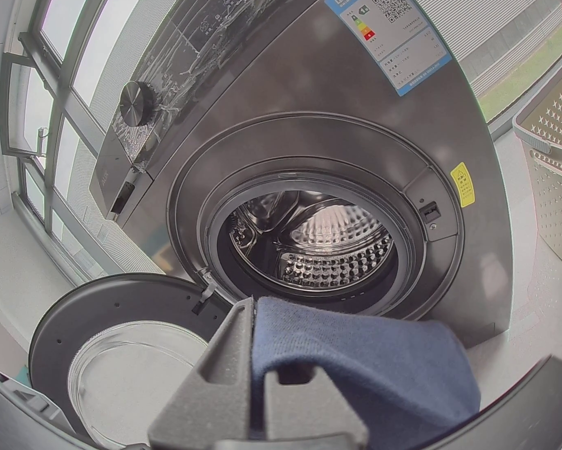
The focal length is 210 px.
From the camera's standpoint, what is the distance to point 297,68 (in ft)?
0.541

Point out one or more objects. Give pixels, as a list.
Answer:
- cloth (364, 367)

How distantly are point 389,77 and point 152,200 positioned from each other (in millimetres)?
360

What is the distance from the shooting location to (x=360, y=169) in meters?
0.224

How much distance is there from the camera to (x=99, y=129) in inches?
42.64

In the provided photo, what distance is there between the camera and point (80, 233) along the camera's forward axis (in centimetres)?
193.3

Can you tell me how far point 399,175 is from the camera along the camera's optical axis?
215 mm

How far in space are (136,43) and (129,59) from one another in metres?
0.113

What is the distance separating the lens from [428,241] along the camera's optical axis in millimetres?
255

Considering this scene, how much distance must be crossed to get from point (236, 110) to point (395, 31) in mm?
174

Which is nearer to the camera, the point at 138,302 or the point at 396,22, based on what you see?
the point at 396,22

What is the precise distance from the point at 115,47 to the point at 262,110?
149.0 cm

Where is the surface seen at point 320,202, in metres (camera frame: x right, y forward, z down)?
(0.108, 0.583, -0.060)

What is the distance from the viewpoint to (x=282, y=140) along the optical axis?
0.219 meters

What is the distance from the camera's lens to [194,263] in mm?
400

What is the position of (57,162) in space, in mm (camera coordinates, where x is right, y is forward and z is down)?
(-2380, 1456, -578)

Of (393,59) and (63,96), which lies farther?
(63,96)

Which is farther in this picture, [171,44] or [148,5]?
[148,5]
